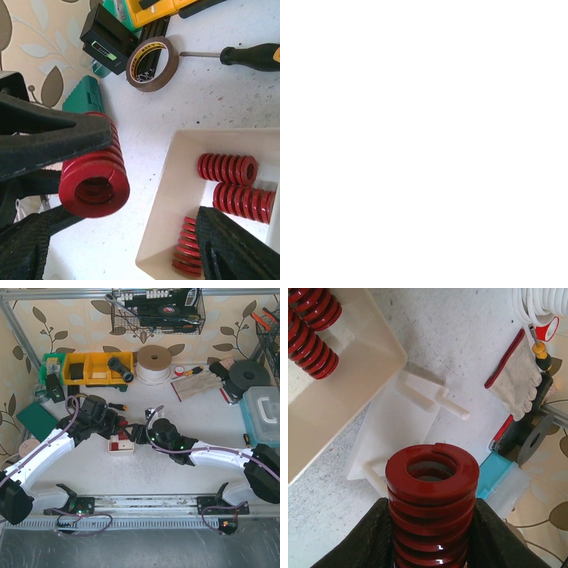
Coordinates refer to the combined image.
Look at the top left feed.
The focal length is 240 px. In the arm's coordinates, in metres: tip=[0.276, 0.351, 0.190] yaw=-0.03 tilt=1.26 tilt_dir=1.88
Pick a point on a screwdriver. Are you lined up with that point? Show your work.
Screwdriver: at (254, 56)
Spot straight below the gripper: (278, 272)
Offset right in the image ≈ 0.063 m (measured in the arm's xy plane; from this camera angle, the point appears left of the landing spot)
Offset up in the image ≈ 0.208 m
Image right, in the arm's axes = (cos(yaw), sin(yaw)) = (cos(-0.03), sin(-0.03)) = (1.000, -0.030)
Image up, in the arm's axes = (-sin(yaw), cos(yaw)) = (0.030, 1.000)
Move = offset right * image right + offset up * image up = 0.063 * (1.000, -0.030) + 0.208 * (0.030, 1.000) = (0.069, 0.206) m
New position = tip + move = (0.276, 0.351) + (0.069, 0.206) = (0.345, 0.557) m
Length of the move = sqrt(0.069^2 + 0.206^2) = 0.217 m
Lined up (within 0.02 m)? 0.217 >= 0.02, so no
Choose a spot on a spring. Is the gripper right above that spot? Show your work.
Spring: at (94, 184)
Spot straight below the gripper: (278, 272)
Offset right in the image ≈ -0.009 m
Offset up in the image ≈ 0.017 m
Image right, in the arm's axes = (cos(yaw), sin(yaw)) = (cos(-0.03), sin(-0.03)) = (1.000, -0.030)
Image up, in the arm's axes = (-sin(yaw), cos(yaw)) = (0.030, 1.000)
Move = offset right * image right + offset up * image up = -0.009 * (1.000, -0.030) + 0.017 * (0.030, 1.000) = (-0.008, 0.017) m
New position = tip + move = (0.276, 0.351) + (-0.008, 0.017) = (0.268, 0.368) m
Length of the move = sqrt((-0.008)^2 + 0.017^2) = 0.019 m
Lined up (within 0.02 m)? 0.019 < 0.02, so yes
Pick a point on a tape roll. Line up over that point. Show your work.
Tape roll: at (151, 63)
Spot straight below the gripper: (278, 272)
Offset right in the image ≈ -0.080 m
Offset up in the image ≈ 0.348 m
Image right, in the arm's axes = (cos(yaw), sin(yaw)) = (cos(-0.03), sin(-0.03)) = (1.000, -0.030)
Image up, in the arm's axes = (-sin(yaw), cos(yaw)) = (0.030, 1.000)
Move = offset right * image right + offset up * image up = -0.080 * (1.000, -0.030) + 0.348 * (0.030, 1.000) = (-0.070, 0.350) m
New position = tip + move = (0.276, 0.351) + (-0.070, 0.350) = (0.206, 0.701) m
Length of the move = sqrt((-0.070)^2 + 0.350^2) = 0.357 m
Lined up already (within 0.02 m)? 0.357 >= 0.02, so no
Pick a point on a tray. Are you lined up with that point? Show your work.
Tray: at (166, 202)
Spot straight below the gripper: (278, 272)
Offset right in the image ≈ -0.063 m
Offset up in the image ≈ 0.062 m
Image right, in the arm's axes = (cos(yaw), sin(yaw)) = (cos(-0.03), sin(-0.03)) = (1.000, -0.030)
Image up, in the arm's axes = (-sin(yaw), cos(yaw)) = (0.030, 1.000)
Move = offset right * image right + offset up * image up = -0.063 * (1.000, -0.030) + 0.062 * (0.030, 1.000) = (-0.061, 0.064) m
New position = tip + move = (0.276, 0.351) + (-0.061, 0.064) = (0.215, 0.415) m
Length of the move = sqrt((-0.061)^2 + 0.064^2) = 0.088 m
Lined up (within 0.02 m)? 0.088 >= 0.02, so no
